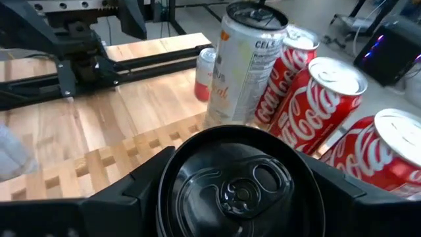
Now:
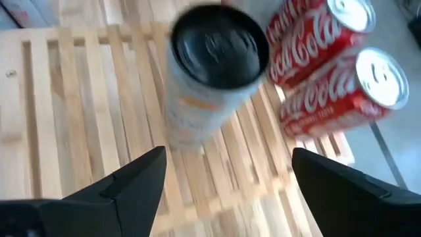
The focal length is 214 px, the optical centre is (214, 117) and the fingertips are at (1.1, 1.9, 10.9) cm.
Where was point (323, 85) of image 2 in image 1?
[349, 160]
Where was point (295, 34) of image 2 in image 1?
[290, 112]
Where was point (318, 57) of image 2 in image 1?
[323, 127]
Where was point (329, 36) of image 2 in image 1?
[329, 106]
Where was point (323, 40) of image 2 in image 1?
[325, 111]
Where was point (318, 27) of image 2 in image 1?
[313, 101]
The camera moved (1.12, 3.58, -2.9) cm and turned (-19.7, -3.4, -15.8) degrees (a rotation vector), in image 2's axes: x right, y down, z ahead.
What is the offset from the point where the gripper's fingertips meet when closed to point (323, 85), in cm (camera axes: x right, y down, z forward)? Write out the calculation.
Match in image 1: (349, 160)
Lens distortion: small
Corrected for the turn = (349, 160) rotated by (19.7, 3.4, 15.8) degrees = (355, 124)
Parallax in y = 124 - 85 = 39 px
Pixels from centre = 124 - 117 = 7 px
Depth = (focal length · move down - pixels from centre · move ahead) / parallax = (214 · 3.58 - 7 · (-2.9)) / 39 = (766.12 - (-20.3)) / 39 = 786.42 / 39 = 20.2 cm
Right of the camera = (x - centre x) · depth / focal length = (323 - 214) · 20.2 / 214 = 10.3 cm
Down from the camera = (y - centre y) · depth / focal length = (85 - 117) · 20.2 / 214 = -3.0 cm
Offset = (right, down, depth) - fingertips = (10.3, -3.0, 20.2) - (1.1, 1.9, 10.9) = (9.2, -4.9, 9.3) cm
Between the fingers? no
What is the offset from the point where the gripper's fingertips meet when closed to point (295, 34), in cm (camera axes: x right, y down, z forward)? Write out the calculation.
Match in image 1: (290, 112)
Lens distortion: small
Corrected for the turn = (290, 112) rotated by (19.7, 3.4, 15.8) degrees = (318, 60)
Parallax in y = 60 - 34 = 26 px
Pixels from centre = 60 - 117 = -57 px
Depth = (focal length · move down - pixels from centre · move ahead) / parallax = (214 · 3.58 - (-57) · (-2.9)) / 26 = (766.12 - 165.3) / 26 = 600.82 / 26 = 23.1 cm
Right of the camera = (x - centre x) · depth / focal length = (295 - 214) · 23.1 / 214 = 8.7 cm
Down from the camera = (y - centre y) · depth / focal length = (34 - 117) · 23.1 / 214 = -9.0 cm
Offset = (right, down, depth) - fingertips = (8.7, -9.0, 23.1) - (1.1, 1.9, 10.9) = (7.6, -10.9, 12.2) cm
Between the fingers? no
